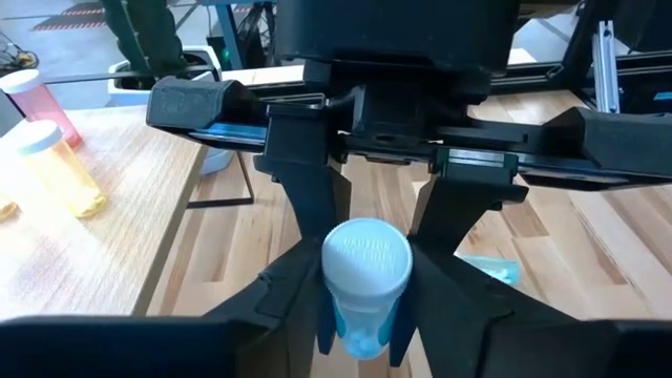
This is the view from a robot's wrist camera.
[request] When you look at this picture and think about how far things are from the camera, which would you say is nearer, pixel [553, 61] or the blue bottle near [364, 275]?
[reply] The blue bottle near [364, 275].
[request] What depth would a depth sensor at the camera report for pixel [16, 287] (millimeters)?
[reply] 191 millimeters.
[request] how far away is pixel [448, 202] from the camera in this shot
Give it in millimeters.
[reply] 128 millimeters.
